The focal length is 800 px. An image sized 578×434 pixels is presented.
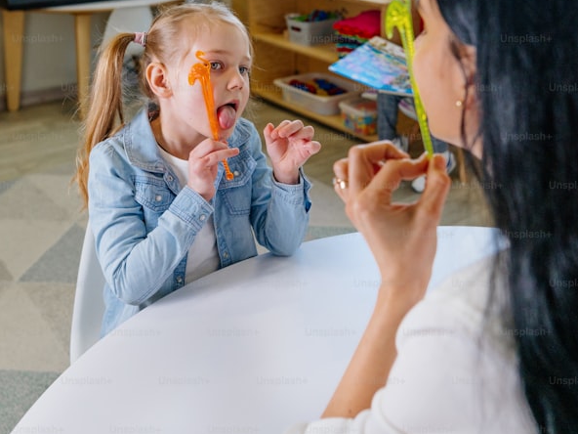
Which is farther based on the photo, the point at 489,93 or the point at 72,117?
the point at 72,117

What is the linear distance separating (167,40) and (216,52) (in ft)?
0.38

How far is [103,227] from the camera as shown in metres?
1.26

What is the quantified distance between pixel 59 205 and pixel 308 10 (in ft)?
6.14

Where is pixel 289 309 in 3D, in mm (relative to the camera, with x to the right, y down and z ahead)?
(1, 127, 1106)

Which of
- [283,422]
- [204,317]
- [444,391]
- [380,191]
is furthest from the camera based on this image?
[204,317]

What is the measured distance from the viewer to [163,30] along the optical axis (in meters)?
1.44

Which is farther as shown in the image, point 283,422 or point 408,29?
point 408,29

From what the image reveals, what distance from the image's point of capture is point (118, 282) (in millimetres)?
1196

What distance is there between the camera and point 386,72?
2907 millimetres

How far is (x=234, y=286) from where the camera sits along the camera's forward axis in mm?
1169

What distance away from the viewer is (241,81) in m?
1.37

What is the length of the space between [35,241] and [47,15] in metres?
1.84

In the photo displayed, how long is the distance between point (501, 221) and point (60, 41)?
13.3ft

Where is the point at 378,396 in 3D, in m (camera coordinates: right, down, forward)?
(0.07, 0.14, 0.61)

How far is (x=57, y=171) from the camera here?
3446 millimetres

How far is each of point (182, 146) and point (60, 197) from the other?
191 cm

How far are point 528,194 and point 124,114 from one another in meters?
1.03

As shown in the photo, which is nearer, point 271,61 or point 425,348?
point 425,348

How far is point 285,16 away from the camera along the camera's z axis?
4.32 metres

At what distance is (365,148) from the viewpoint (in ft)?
2.71

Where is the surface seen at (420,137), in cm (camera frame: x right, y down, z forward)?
(60, -37, 363)

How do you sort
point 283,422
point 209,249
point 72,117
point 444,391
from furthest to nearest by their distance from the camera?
point 72,117 → point 209,249 → point 283,422 → point 444,391
